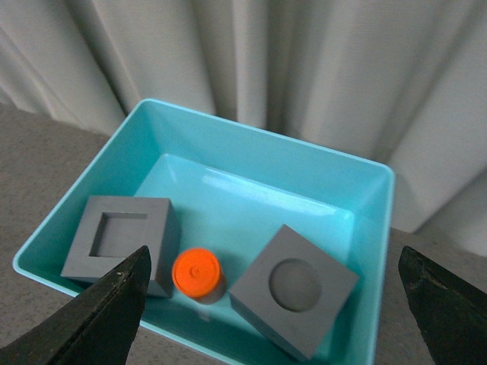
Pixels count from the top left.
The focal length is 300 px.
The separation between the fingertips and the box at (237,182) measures 33.9 cm.
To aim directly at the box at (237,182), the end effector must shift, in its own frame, down.
